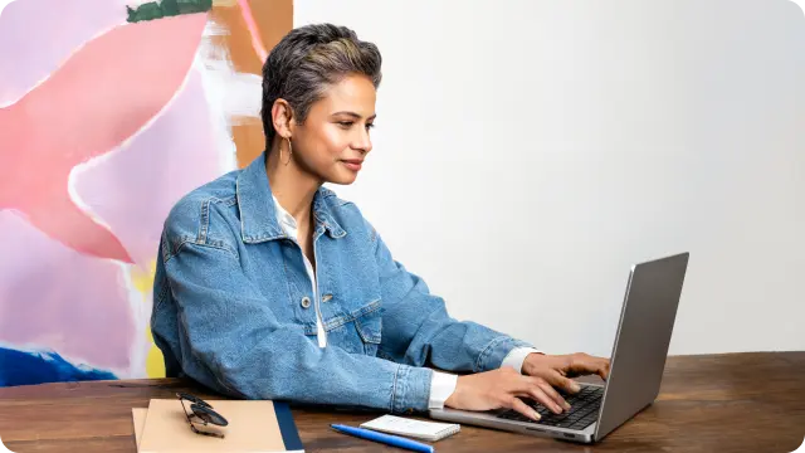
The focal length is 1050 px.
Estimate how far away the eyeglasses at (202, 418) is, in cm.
151.6
